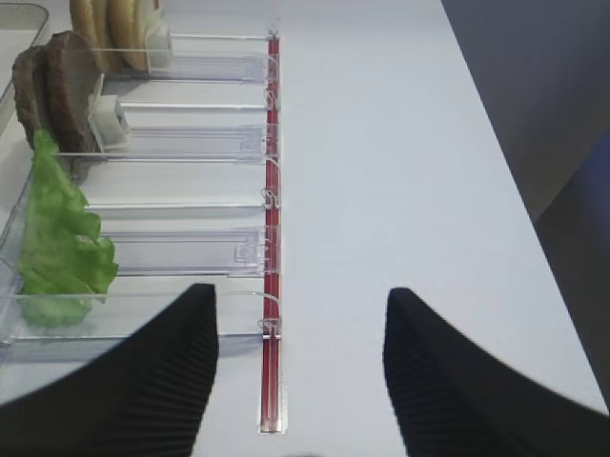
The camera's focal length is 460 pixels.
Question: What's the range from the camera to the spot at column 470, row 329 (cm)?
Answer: 30.9cm

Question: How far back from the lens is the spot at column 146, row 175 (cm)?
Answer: 37.5cm

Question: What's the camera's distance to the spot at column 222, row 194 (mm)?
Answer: 367mm

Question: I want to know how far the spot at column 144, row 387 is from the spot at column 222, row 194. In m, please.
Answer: 0.302m

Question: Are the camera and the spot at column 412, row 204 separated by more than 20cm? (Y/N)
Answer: Y

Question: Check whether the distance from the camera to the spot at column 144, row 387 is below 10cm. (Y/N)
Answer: Y

